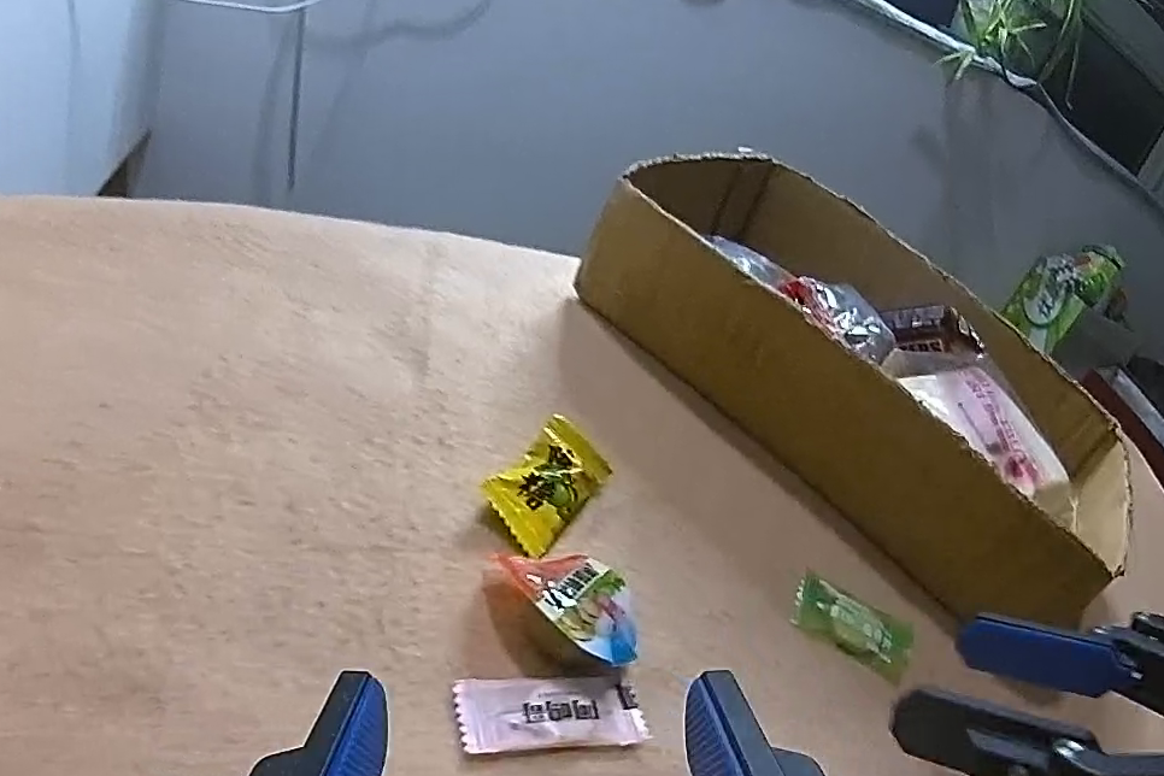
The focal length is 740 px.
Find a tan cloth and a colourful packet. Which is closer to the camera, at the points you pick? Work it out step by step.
Tan cloth: at (58, 541), depth ≈ 17.2 cm
Colourful packet: at (560, 471), depth ≈ 23.4 cm
Comparison: 17.2 < 23.4
Closer to the camera: tan cloth
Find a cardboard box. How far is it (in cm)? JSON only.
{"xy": [822, 411], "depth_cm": 26.1}
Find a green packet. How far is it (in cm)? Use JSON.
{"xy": [882, 640], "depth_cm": 23.5}
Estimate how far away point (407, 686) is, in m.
0.179
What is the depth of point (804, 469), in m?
0.282
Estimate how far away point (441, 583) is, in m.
0.203
